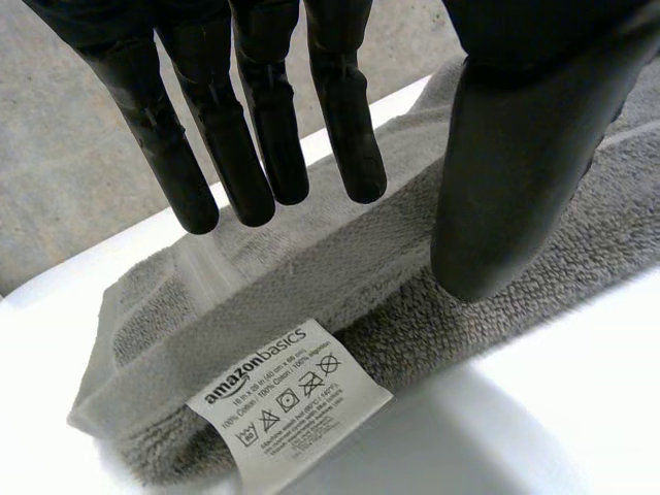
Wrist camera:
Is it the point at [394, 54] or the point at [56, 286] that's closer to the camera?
The point at [56, 286], I think.
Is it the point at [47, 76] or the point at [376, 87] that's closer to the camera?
The point at [47, 76], I think.
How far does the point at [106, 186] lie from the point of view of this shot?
That's 57.0 cm.
